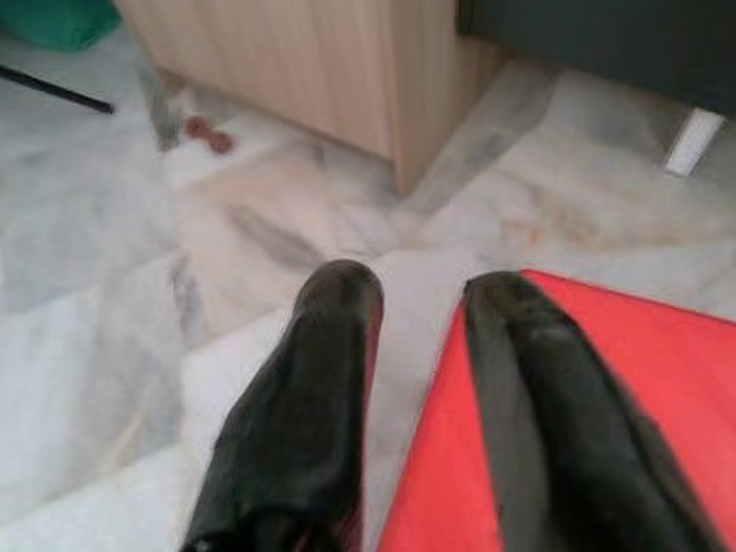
[request] So is point (723, 369) further from the camera than 50 cm, would you say? Answer yes or no.
[reply] No.
[request] How far apart, point to point, are point (663, 406) and point (449, 269) (cm)?
[reply] 55.2
[request] Please report the distance between the lens and point (449, 269). Use cm.
[reply] 84.8
[request] Let me know the depth of point (144, 0). Use cm.
[reply] 85.5
[request] Along the viewing direction, how far away is point (229, 297) (cm)?
[reply] 86.3
[request] point (541, 162) further than 50 cm from cam
Answer yes or no.
[reply] Yes.
[request] What depth does the camera see point (327, 40) at (cm)?
[reply] 69.8
